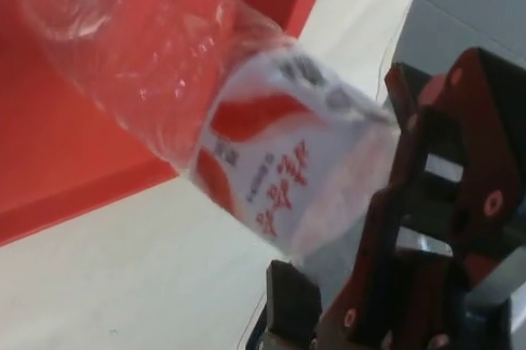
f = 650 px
which way does the label need to move to get to the red tray at (21, 157)? left or right? Answer: left
Is the label narrower than 1 inch or not? Answer: No
Is the label farther from or closer to the camera than the red tray at (21, 157)? State which. Answer: closer
